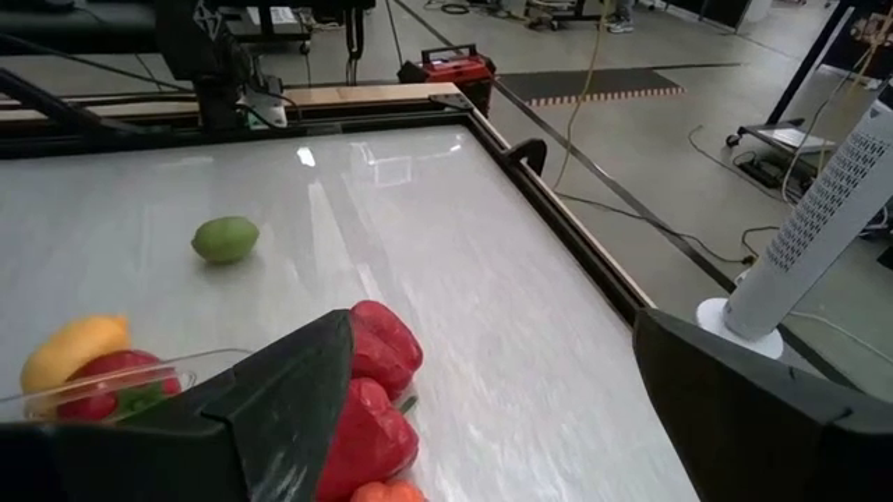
Input: Shifting the yellow fruit at 91,336 which way, left or right in the camera view, would widen the horizontal gap between it and the small green fruit at 225,239?
Output: left
Input: Would it be wrong to deny that the small green fruit at 225,239 is to the right of the yellow fruit at 91,336, from the camera's perspective?
Output: yes
